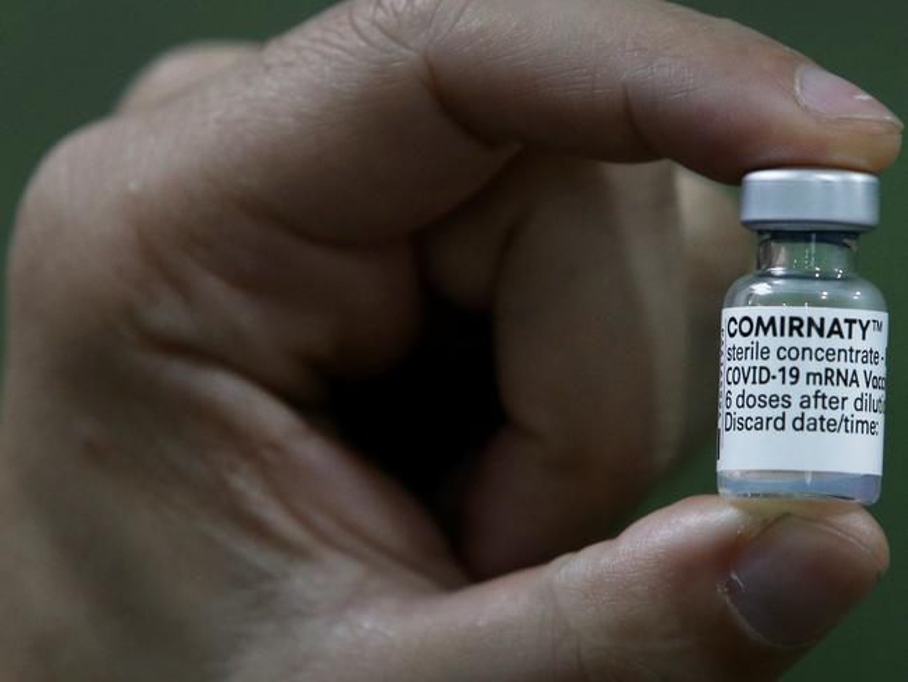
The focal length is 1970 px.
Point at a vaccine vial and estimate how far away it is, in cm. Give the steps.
Location: (803, 344)
Endpoints: (798, 495), (812, 168)
Size in the image = √((812 − 798)² + (495 − 168)²) = 327 px
Real size ≈ 3.3 cm
Depth = focal length × real size / size in the image = 1970 × 3.3 / 327 = 19.9 cm
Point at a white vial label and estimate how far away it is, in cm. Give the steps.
Location: (802, 390)
Endpoints: (720, 418), (884, 359)
Size in the image = √((884 − 720)² + (418 − 359)²) = 174 px
Real size ≈ 1.8 cm
Depth = focal length × real size / size in the image = 1970 × 1.8 / 174 = 20.4 cm
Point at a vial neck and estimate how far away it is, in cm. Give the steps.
Location: (808, 253)
Endpoints: (757, 253), (857, 255)
Size in the image = √((857 − 757)² + (255 − 253)²) = 100 px
Real size ≈ 1.0 cm
Depth = focal length × real size / size in the image = 1970 × 1.0 / 100 = 19.7 cm
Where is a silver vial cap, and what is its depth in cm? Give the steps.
Location: (809, 200)
Endpoints: (741, 199), (879, 200)
Size in the image = √((879 − 741)² + (200 − 199)²) = 138 px
Real size ≈ 1.4 cm
Depth = focal length × real size / size in the image = 1970 × 1.4 / 138 = 20.0 cm
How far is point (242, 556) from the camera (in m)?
0.257
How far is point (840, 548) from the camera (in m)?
0.201
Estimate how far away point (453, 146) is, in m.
0.249
